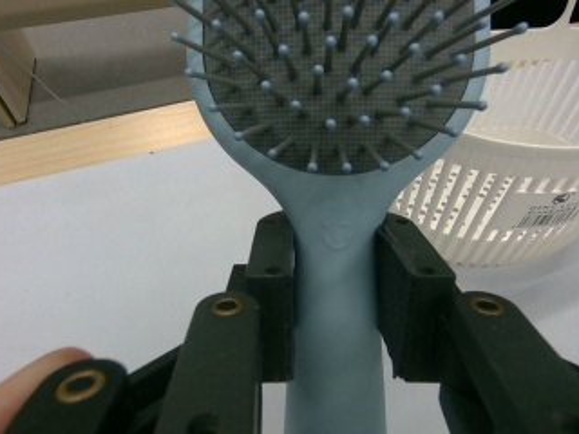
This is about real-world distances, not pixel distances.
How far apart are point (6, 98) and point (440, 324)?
1.82 m

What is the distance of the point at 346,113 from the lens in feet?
0.27

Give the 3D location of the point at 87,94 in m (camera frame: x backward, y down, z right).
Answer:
(-1.652, -0.509, -0.839)

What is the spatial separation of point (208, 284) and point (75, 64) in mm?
1987

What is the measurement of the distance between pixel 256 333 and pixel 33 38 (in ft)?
8.12

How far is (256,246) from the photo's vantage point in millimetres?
89

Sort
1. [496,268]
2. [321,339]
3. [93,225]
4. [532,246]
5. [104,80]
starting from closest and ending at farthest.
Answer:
[321,339] < [532,246] < [496,268] < [93,225] < [104,80]

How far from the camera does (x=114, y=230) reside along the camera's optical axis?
0.887 feet

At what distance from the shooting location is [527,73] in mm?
259

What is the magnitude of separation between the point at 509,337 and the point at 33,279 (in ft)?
0.87

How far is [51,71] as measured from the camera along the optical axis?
178.4 centimetres

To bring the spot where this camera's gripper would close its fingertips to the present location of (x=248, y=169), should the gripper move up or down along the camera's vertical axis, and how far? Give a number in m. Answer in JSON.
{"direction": "up", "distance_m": 0.019}

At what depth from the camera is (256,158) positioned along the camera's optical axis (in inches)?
3.45

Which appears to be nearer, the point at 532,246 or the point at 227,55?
the point at 227,55

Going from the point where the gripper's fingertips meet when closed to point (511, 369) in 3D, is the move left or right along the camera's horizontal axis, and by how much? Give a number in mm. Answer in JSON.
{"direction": "right", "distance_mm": 18}

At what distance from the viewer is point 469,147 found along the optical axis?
6.77 inches

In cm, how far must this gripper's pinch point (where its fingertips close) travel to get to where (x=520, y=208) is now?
12.8

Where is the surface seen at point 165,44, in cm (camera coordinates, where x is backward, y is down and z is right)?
(-195.4, -85.6, -61.2)

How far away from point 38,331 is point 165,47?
1.98 m

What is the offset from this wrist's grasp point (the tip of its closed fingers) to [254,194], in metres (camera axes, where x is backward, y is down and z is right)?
(-0.180, -0.024, -0.039)

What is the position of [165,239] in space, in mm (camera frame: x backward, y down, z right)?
(-264, 15, -82)

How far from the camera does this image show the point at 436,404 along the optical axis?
19.5cm

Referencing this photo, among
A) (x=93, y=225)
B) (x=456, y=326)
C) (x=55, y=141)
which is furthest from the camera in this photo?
(x=55, y=141)

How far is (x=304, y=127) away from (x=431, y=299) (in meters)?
0.04

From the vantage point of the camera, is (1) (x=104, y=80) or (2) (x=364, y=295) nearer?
(2) (x=364, y=295)

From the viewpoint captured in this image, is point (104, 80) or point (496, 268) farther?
point (104, 80)

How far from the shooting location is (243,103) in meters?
0.08
